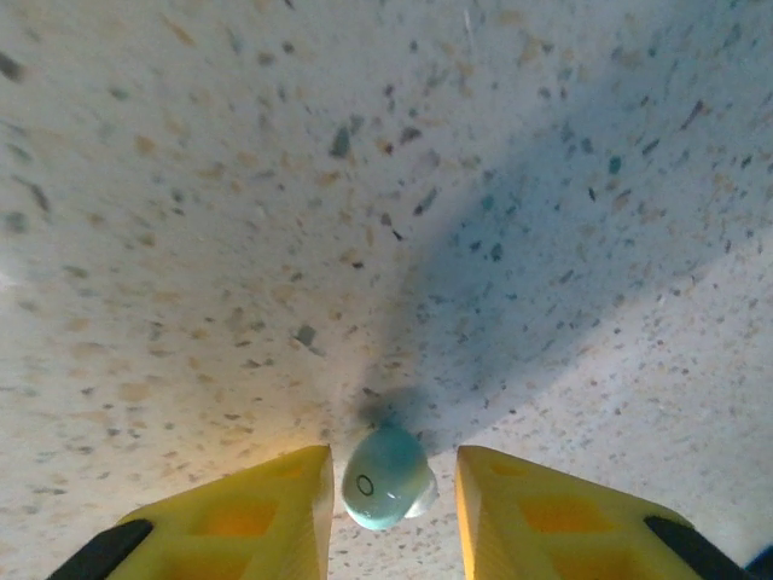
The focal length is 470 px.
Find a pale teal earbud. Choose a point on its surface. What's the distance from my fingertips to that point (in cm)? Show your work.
Where the fingertips would meet: pixel (395, 470), depth: about 9.3 cm
Pale teal earbud: pixel (390, 483), depth: about 8.7 cm
Forward = object depth - fingertip depth = 8.7 - 9.3 = -0.6 cm
Right of the fingertips: about -0.1 cm
Down from the fingertips: about 0.0 cm
Distance = sqrt(forward^2 + right^2 + down^2) = sqrt((-0.6)^2 + (-0.1)^2 + 0.0^2) = 0.6 cm
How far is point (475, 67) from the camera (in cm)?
6.1
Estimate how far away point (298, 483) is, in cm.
7.4
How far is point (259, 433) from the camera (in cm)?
8.6
